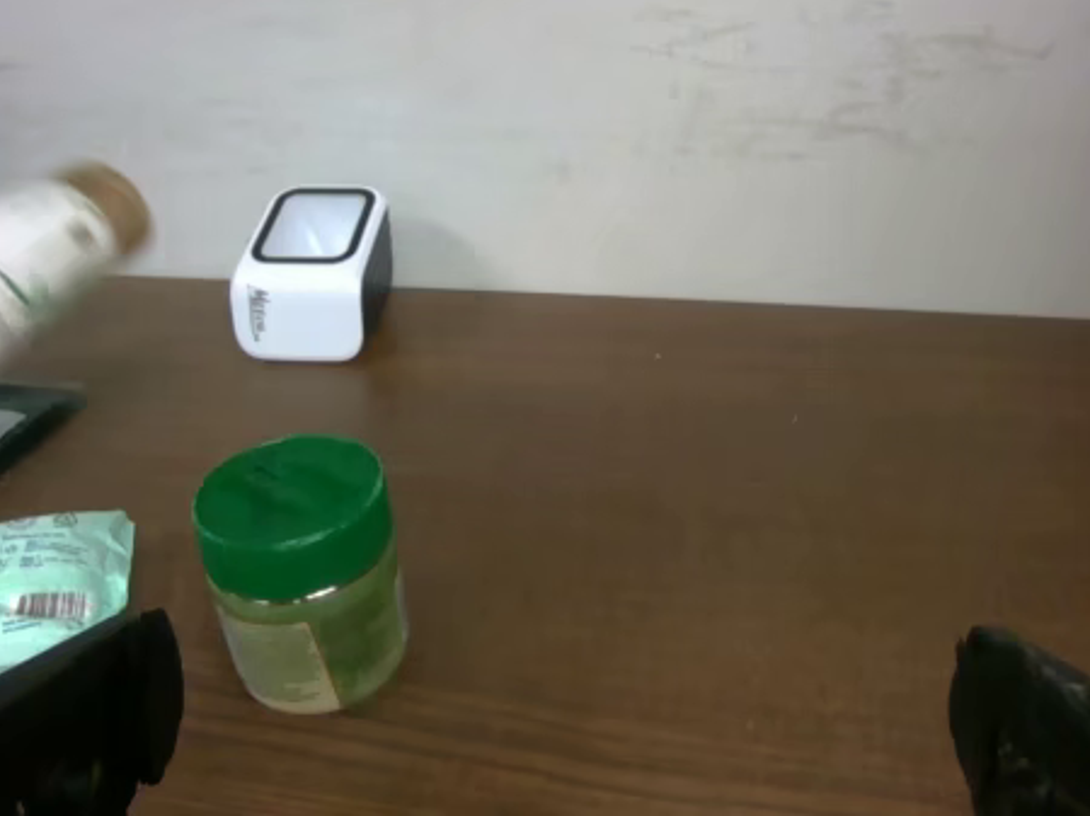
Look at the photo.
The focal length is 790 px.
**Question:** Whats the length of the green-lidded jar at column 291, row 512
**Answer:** That's around 3.9 in.

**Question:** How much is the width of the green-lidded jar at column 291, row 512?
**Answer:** Maybe 2.4 in.

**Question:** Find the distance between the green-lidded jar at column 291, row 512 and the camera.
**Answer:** Estimated at 10.3 in.

